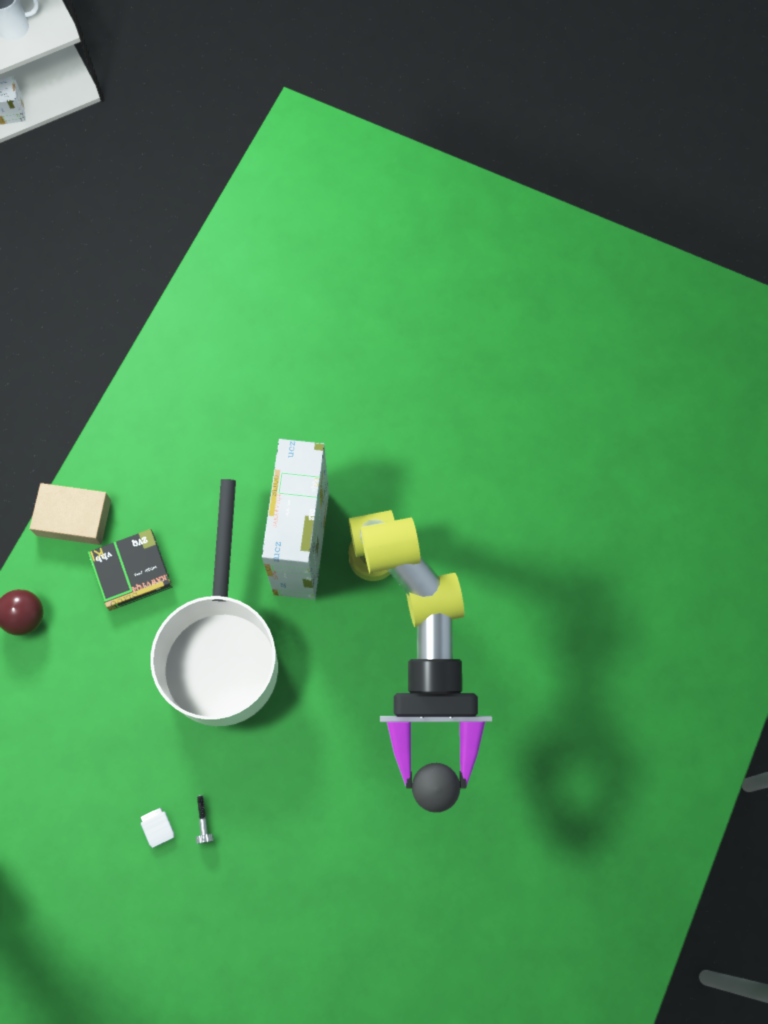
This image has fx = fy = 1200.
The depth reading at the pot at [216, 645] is 1.74 meters.
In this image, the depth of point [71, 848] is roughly 1.65 meters.
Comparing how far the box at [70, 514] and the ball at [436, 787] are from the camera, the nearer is the ball.
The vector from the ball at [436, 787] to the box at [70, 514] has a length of 0.72 meters.
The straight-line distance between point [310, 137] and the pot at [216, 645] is 0.87 meters.
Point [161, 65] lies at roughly 2.90 meters from the camera.
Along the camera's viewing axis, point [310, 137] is 2.00 meters out.
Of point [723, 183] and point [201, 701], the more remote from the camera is point [723, 183].
